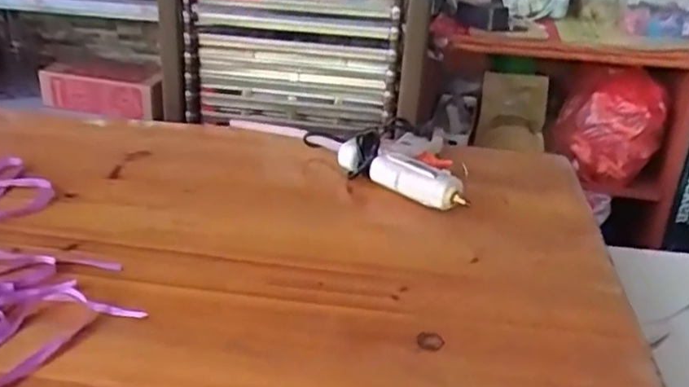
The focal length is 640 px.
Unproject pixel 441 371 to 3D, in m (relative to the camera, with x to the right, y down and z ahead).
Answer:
(0.073, 0.133, 0.480)

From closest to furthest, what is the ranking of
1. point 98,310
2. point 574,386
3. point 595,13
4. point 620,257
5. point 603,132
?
point 574,386
point 98,310
point 620,257
point 603,132
point 595,13

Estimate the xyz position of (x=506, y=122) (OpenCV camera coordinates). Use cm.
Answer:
(49.1, -21.4, 193.9)

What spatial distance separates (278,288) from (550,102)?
1528 millimetres

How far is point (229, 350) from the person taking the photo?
1.662 feet

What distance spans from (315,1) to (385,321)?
1165mm

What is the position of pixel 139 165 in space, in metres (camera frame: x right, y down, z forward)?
(-0.263, -0.036, 0.823)

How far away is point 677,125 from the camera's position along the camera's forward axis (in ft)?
5.040

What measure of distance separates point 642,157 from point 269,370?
1350 mm

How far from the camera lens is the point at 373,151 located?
77.4cm

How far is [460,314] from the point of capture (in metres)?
0.557

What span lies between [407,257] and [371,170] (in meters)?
0.160

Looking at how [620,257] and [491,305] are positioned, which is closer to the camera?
[491,305]

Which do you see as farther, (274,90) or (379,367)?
(274,90)

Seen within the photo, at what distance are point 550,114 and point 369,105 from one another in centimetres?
62.2

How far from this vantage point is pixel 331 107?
1665 millimetres

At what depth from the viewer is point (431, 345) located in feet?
1.675

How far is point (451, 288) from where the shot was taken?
0.592 meters

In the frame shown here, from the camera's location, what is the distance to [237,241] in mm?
633

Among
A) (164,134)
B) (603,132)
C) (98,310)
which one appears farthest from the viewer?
(603,132)

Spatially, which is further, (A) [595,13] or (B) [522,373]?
(A) [595,13]

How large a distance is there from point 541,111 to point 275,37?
2.733 ft

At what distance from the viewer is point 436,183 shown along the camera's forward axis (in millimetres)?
709
